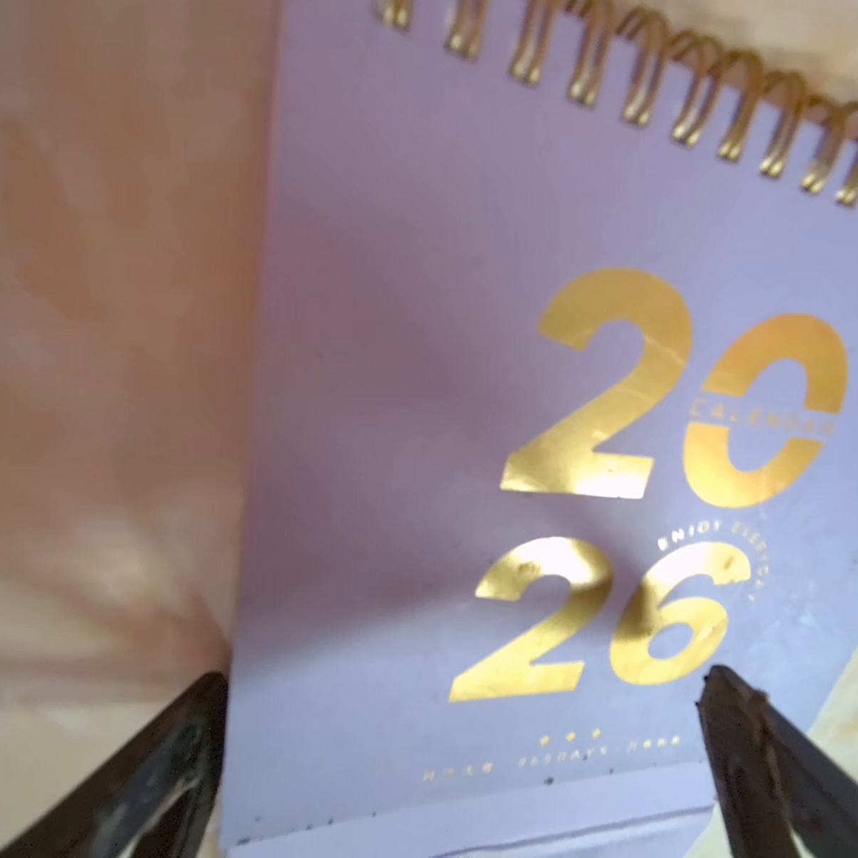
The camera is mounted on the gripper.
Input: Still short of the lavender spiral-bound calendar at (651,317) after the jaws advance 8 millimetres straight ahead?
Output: Yes
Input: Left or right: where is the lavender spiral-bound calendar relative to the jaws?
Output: From the hand's current position, the lavender spiral-bound calendar is to the right.
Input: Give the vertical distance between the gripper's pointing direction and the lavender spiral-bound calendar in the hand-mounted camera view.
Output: Aligning the fingers with the lavender spiral-bound calendar, as seen in the wrist camera, takes a vertical move of 66 millimetres up.
